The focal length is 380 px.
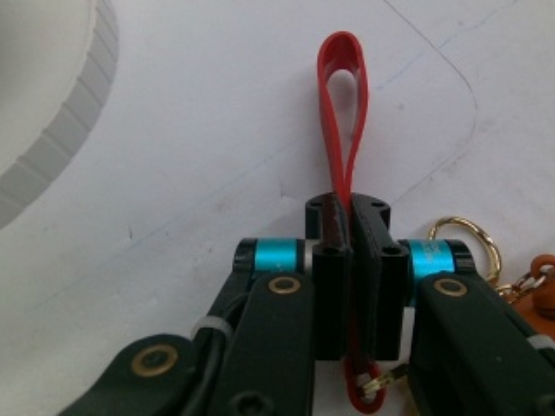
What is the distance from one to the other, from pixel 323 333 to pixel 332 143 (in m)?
0.06

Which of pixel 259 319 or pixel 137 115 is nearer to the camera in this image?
pixel 259 319

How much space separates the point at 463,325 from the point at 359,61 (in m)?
0.08

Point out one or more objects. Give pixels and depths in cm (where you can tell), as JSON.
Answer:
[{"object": "gold ring", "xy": [463, 234]}, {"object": "red strap", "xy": [344, 104], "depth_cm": 13.0}]

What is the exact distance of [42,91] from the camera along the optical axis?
0.392 feet

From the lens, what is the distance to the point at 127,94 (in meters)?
0.14

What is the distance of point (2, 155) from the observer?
0.11 metres

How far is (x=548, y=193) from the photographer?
0.378ft

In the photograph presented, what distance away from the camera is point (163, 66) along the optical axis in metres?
0.14

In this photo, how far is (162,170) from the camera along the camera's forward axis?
0.12 m

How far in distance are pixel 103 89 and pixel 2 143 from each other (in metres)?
0.04

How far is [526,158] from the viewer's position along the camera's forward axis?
0.12 m

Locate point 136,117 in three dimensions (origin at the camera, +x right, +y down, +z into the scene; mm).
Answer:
(-47, -31, 131)

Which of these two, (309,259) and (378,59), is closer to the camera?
(309,259)

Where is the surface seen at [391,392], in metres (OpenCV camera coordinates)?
(0.025, 0.041, 0.082)

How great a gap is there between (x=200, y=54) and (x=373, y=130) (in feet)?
0.23

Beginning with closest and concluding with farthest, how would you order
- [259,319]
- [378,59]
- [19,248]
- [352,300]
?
[259,319], [352,300], [19,248], [378,59]

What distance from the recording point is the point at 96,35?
13.0cm
